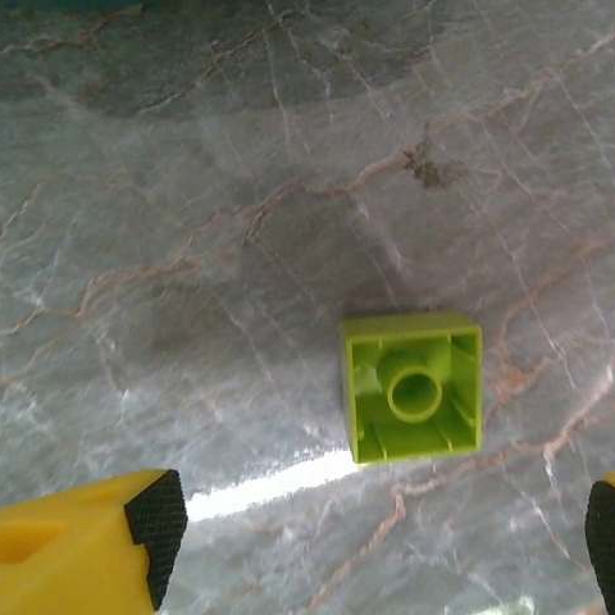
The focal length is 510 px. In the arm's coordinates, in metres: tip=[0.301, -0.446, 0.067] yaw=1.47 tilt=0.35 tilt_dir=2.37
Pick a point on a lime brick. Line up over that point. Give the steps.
Lime brick: pixel (411, 388)
Spot straight below the gripper: (359, 430)
Gap right in the picture ≈ 0.014 m
Gap up in the picture ≈ 0.008 m
Picture right, in the arm's axes = (cos(yaw), sin(yaw)) = (cos(1.47), sin(1.47)) = (0.101, 0.995)
Picture up, in the arm's axes = (-sin(yaw), cos(yaw)) = (-0.995, 0.101)
Move = gap right * picture right + gap up * picture up = 0.014 * (0.101, 0.995) + 0.008 * (-0.995, 0.101) = (-0.007, 0.015) m
Goal = tip + move = (0.301, -0.446) + (-0.007, 0.015) = (0.294, -0.431) m
Distance to move = sqrt((-0.007)^2 + 0.015^2) = 0.017 m
Lined up before moving (within 0.02 m)? 0.017 < 0.02, so yes
